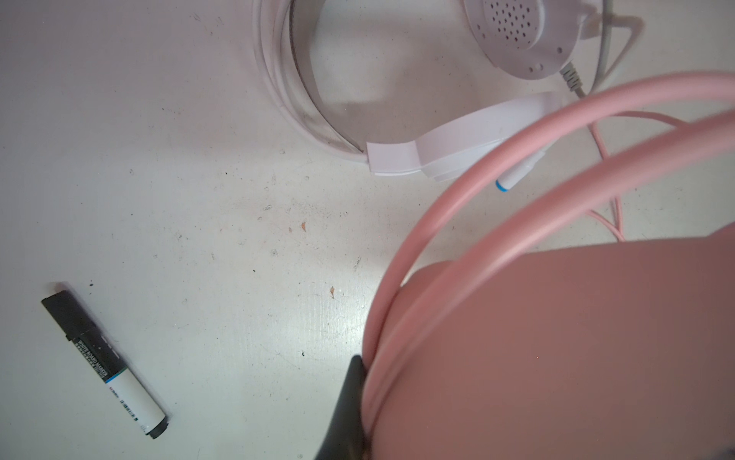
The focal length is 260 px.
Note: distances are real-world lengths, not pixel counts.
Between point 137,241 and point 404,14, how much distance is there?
0.971ft

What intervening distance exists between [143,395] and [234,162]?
0.214 metres

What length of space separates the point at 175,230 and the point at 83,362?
14.2 centimetres

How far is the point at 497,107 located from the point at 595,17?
0.074m

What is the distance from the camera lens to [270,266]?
9.30 inches

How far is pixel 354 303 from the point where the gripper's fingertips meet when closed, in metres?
0.155

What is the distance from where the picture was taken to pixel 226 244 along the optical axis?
23.1 cm

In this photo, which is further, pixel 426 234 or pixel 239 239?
pixel 239 239

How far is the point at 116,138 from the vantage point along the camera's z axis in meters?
0.213

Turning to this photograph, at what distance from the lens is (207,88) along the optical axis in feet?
0.704

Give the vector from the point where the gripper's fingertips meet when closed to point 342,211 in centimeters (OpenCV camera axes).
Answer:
(-2.4, -6.3, 14.2)

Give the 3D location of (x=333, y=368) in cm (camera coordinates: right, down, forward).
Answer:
(-3.6, 13.2, 25.4)

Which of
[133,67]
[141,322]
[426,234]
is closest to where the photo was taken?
[426,234]

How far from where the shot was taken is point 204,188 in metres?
0.224

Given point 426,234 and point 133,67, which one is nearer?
point 426,234

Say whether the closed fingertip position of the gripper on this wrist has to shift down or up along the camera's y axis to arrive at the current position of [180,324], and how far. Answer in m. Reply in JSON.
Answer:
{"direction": "down", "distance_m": 0.033}

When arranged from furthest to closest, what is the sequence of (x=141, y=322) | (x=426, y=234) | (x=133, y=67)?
(x=141, y=322) > (x=133, y=67) > (x=426, y=234)

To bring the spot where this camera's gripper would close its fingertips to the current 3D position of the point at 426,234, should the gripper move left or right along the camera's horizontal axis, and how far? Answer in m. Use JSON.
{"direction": "right", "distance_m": 0.016}

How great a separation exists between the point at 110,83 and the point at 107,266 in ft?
0.470

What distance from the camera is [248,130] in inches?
8.70

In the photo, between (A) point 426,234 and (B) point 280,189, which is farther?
(B) point 280,189

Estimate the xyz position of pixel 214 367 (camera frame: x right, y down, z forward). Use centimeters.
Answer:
(-14.7, 12.6, 24.3)

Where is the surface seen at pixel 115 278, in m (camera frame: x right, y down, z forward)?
(-0.224, 0.043, 0.226)

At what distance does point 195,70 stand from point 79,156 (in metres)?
0.117

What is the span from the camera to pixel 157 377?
0.786 feet

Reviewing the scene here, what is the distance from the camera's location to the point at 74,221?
8.57 inches

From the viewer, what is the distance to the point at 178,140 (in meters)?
0.217
